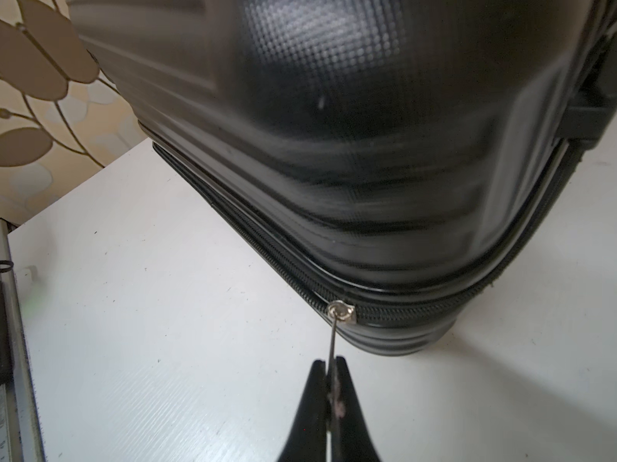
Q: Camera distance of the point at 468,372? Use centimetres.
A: 17 cm
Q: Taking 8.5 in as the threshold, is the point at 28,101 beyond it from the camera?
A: yes
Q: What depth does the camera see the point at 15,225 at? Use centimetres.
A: 55 cm
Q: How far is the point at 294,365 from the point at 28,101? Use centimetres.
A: 68 cm
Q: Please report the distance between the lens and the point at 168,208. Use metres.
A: 0.40 m
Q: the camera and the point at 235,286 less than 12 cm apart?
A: no
